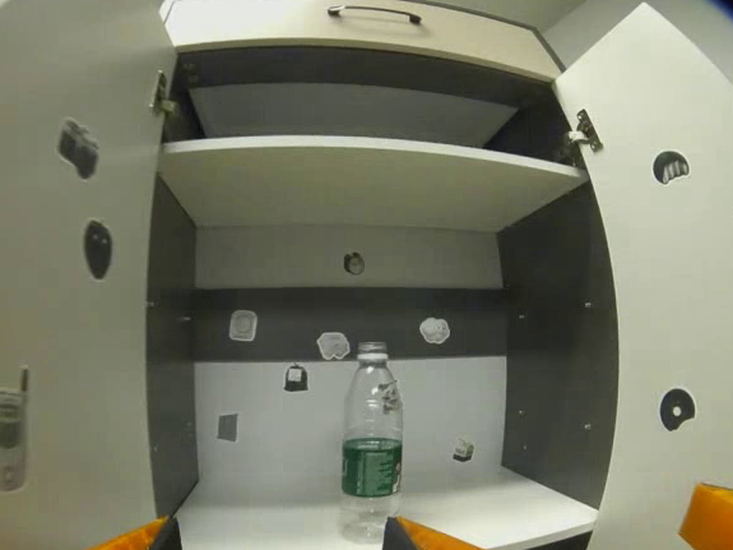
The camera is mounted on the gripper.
In terms of distance from the camera, by what margin does pixel column 499, row 192 exceed pixel column 163, row 269, in centimetres? Digits only.
11.8
Compute the depth of pixel column 567, row 486 in camera coordinates. Report lengths in centimetres. Digits only.
41.6
Less than 17 centimetres between the lens and pixel column 275, row 513? (yes/no)
no
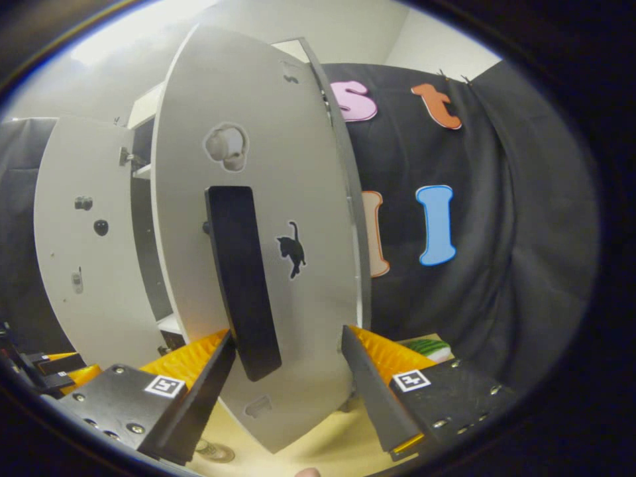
In terms of distance from the camera, by what margin does pixel column 433, row 142 exceed pixel column 214, row 357, in centimetres? Digits only.
48.5
Compute the depth of pixel column 158, row 281 in camera coordinates. Report lengths in centimetres. Digits only.
42.7
Less than 60 centimetres between the lens and pixel column 124, row 216? (yes/no)
yes
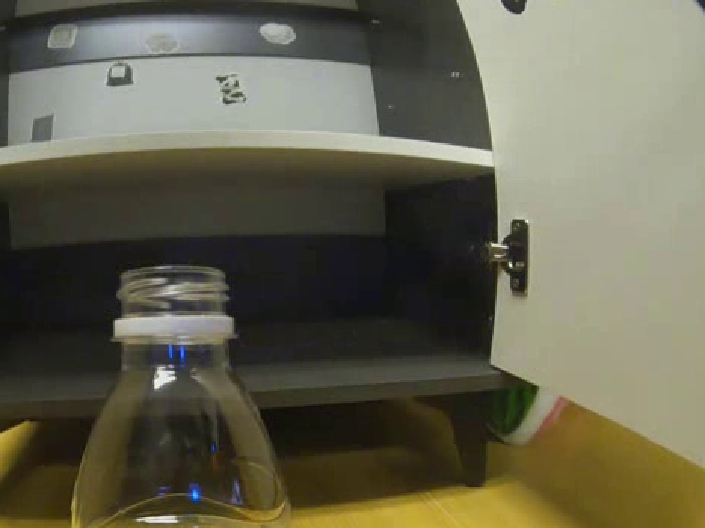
In terms of distance from the camera, by what margin does pixel column 325, row 426 exceed pixel column 260, row 513, in centimetres? Digits only.
43.1
Compute the depth of pixel column 260, row 183 in camera coordinates. Report lengths in centimetres. Digits only.
54.0
Less than 100 centimetres between the lens and pixel column 435, row 420? (yes/no)
yes
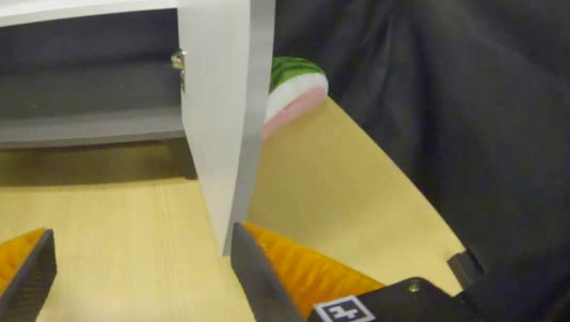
Compute the depth of pixel column 160, row 319 in camera coordinates. Report lengths in centimetres. Digits only.
37.8
Less than 100 centimetres between the lens and the watermelon-slice toy near column 298, row 90? (yes/no)
yes
